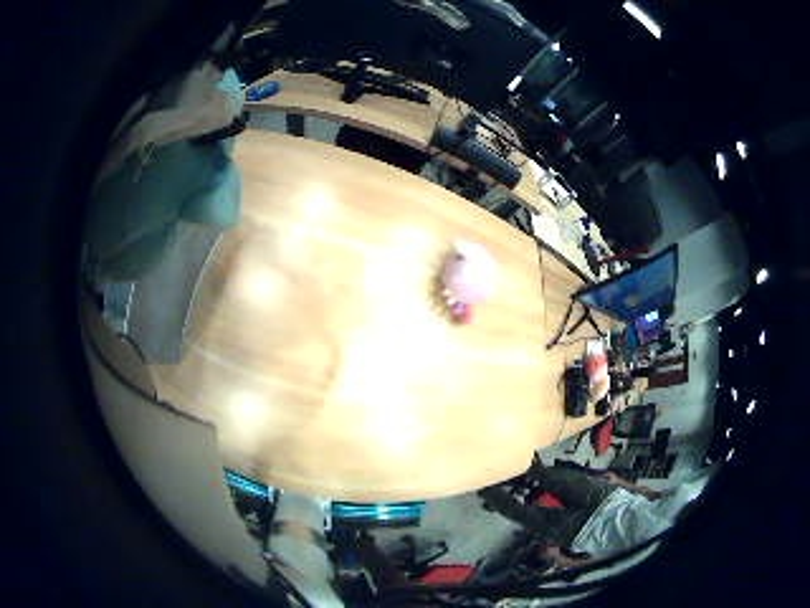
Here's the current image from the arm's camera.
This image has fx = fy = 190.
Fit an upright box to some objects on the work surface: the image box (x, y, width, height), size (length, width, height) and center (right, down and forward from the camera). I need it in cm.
pink plush toy: [440, 241, 56, 81], [12.2, 9.8, 9.2], [10.9, -3.9, 35.7] cm

